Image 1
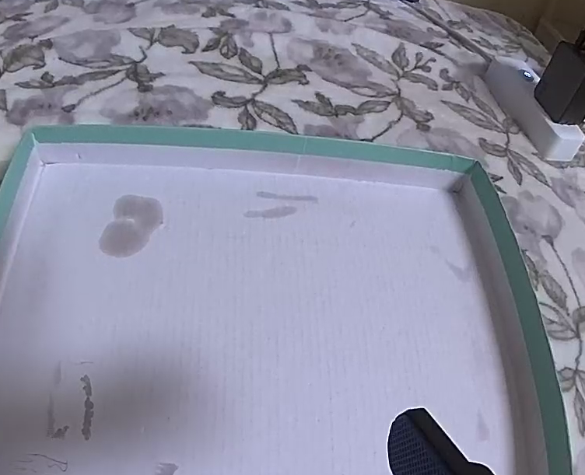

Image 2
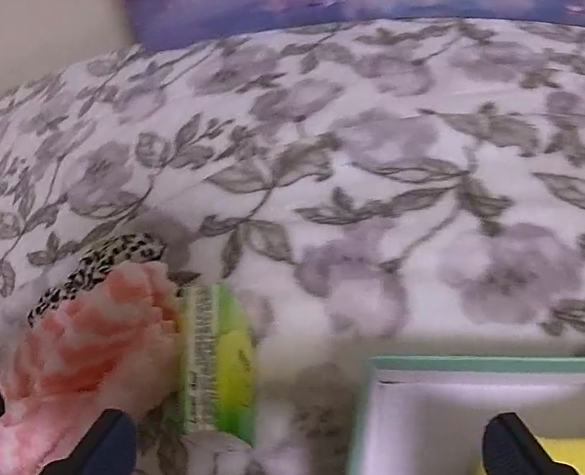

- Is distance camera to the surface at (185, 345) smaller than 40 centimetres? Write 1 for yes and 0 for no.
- 1
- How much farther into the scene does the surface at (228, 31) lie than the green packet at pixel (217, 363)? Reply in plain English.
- 22.1 centimetres.
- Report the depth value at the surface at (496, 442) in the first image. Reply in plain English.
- Depth: 21.8 centimetres.
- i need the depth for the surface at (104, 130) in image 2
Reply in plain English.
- The depth is 35.4 centimetres.
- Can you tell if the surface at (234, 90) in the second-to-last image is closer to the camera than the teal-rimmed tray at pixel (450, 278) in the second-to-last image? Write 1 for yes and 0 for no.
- 0
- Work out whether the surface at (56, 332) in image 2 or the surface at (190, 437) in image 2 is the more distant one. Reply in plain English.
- The surface at (56, 332) in image 2 is deeper.
